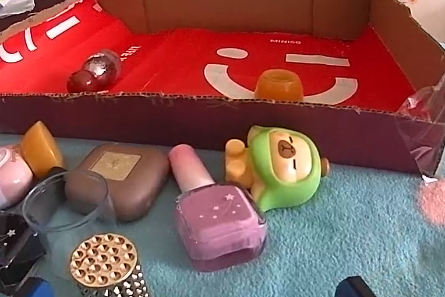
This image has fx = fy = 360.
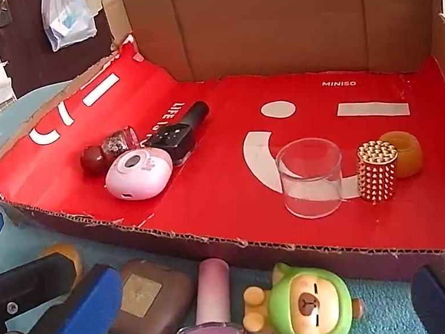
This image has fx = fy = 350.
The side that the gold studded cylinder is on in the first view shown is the left.
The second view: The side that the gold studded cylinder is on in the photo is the right.
